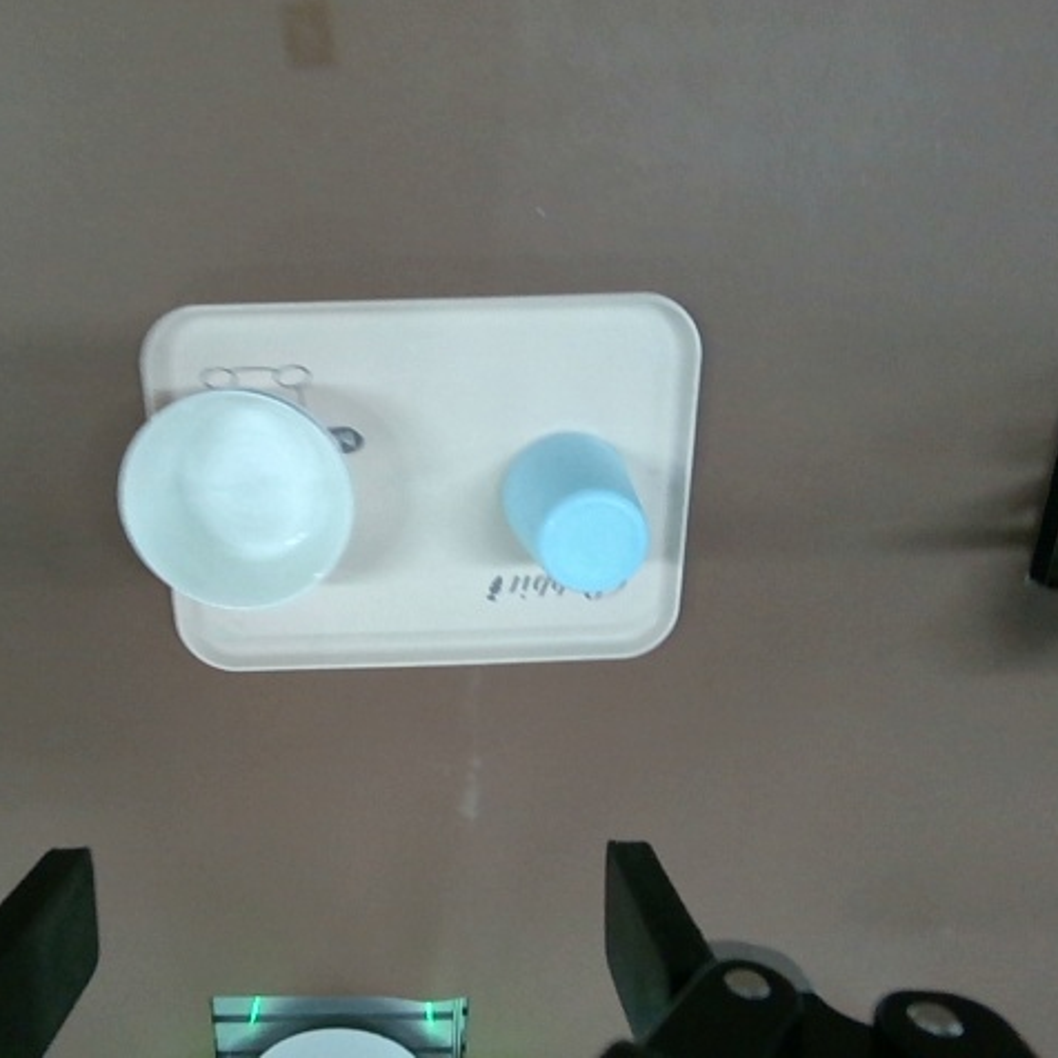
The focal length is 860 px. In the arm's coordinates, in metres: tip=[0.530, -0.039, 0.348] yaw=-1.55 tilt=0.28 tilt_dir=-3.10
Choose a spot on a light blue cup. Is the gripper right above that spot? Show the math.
Light blue cup: pixel (567, 492)
Where the gripper would land: (386, 423)
Offset right in the image ~ 0.091 m
Offset up in the image ~ -0.018 m
Image right, in the arm's axes = (cos(yaw), sin(yaw)) = (cos(-1.55), sin(-1.55)) = (0.021, -1.000)
Image up, in the arm's axes = (-sin(yaw), cos(yaw)) = (1.000, 0.021)
Move = offset right * image right + offset up * image up = 0.091 * (0.021, -1.000) + (-0.018) * (1.000, 0.021) = (-0.016, -0.091) m
New position = tip + move = (0.530, -0.039) + (-0.016, -0.091) = (0.514, -0.130) m
Length of the move = sqrt((-0.016)**2 + (-0.091)**2) = 0.092 m
Lined up (within 0.02 m)? 0.092 >= 0.02, so no
